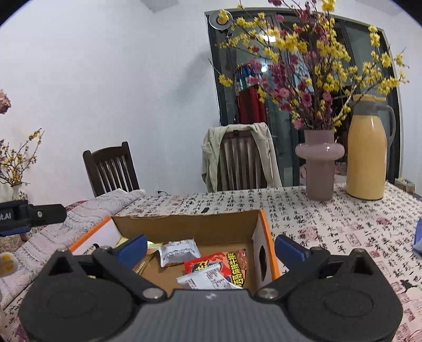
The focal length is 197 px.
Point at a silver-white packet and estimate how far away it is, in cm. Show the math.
Location: (179, 250)
Edge pixels: (159, 256), (197, 247)
Size in pixels = sqrt((197 - 159)**2 + (256 - 247)**2) = 39 px
Physical size ~ 7.0 cm
Distance from the camera = focal length * physical size / size in pixels = 197 * 7.0 / 39 = 35.4 cm
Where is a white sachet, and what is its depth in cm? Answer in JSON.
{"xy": [204, 280], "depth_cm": 22.1}
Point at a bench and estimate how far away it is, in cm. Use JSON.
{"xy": [343, 232], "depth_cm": 33.9}
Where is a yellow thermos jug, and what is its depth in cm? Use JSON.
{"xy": [366, 157], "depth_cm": 42.6}
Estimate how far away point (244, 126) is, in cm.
132.4
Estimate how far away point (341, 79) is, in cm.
33.9
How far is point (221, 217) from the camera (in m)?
0.358
